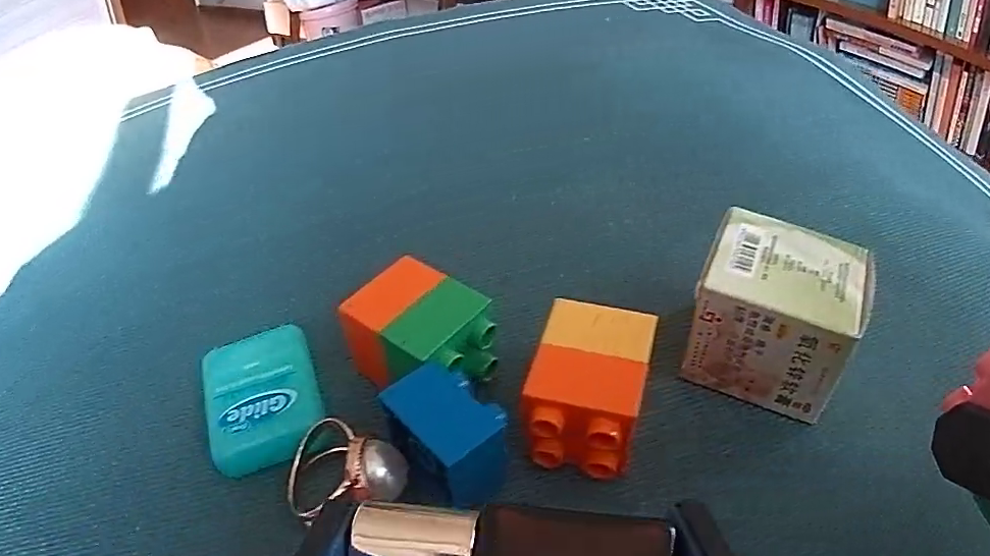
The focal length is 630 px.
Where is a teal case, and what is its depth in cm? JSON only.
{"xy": [261, 394], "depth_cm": 18.4}
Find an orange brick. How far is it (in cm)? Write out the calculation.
Pixel: (408, 280)
Edges: (354, 362), (410, 257)
Size in pixels = √((410 − 354)² + (362 − 257)²) = 119 px
True size ≈ 3.8 cm
Depth = focal length × true size ÷ size in pixels = 630 × 3.8 ÷ 119 = 20.1 cm
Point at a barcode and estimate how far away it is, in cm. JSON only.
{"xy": [748, 242], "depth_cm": 18.0}
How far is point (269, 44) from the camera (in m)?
2.93
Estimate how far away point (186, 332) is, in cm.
22.6
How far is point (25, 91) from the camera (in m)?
0.66
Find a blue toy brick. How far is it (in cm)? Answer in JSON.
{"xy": [443, 427], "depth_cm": 15.7}
